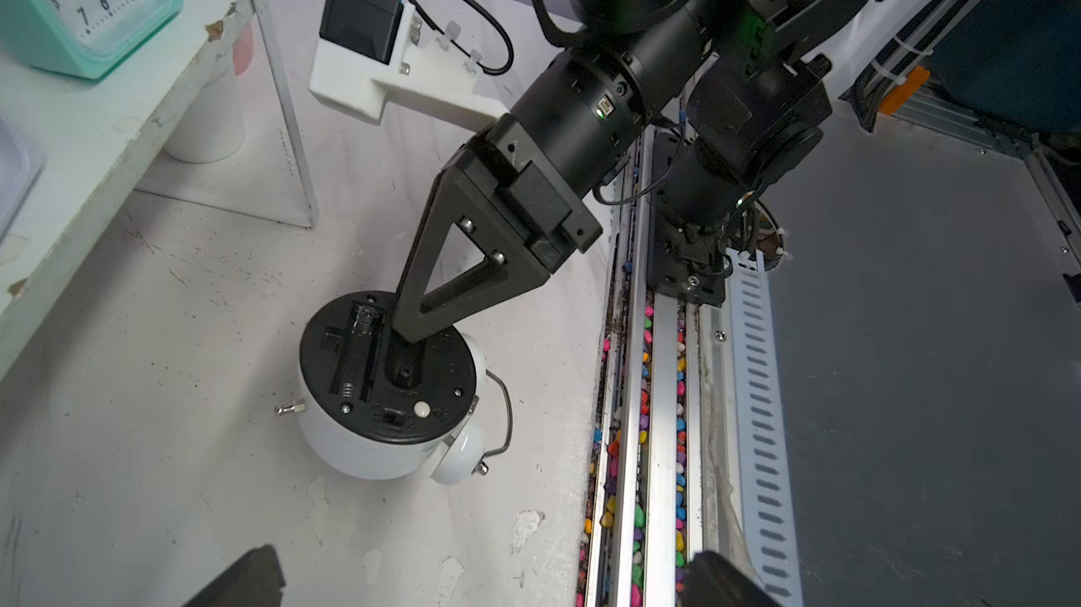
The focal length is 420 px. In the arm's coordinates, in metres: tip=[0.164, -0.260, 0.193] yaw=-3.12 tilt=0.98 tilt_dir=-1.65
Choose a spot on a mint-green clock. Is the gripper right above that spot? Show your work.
Mint-green clock: at (70, 23)
Going straight down, the gripper lands at: (446, 582)
Offset right in the picture ≈ -0.152 m
Offset up in the picture ≈ 0.162 m
Picture right, in the arm's axes = (cos(yaw), sin(yaw)) = (cos(-3.12), sin(-3.12)) = (-1.000, -0.022)
Picture up, in the arm's axes = (-sin(yaw), cos(yaw)) = (0.022, -1.000)
Move = offset right × picture right + offset up × picture up = -0.152 × (-1.000, -0.022) + 0.162 × (0.022, -1.000) = (0.156, -0.159) m
Target = tip + move = (0.164, -0.260) + (0.156, -0.159) = (0.320, -0.419) m
Distance to move = √(0.156² + (-0.159)²) = 0.223 m
Lined up (within 0.02 m)? 0.223 ≥ 0.02, so no
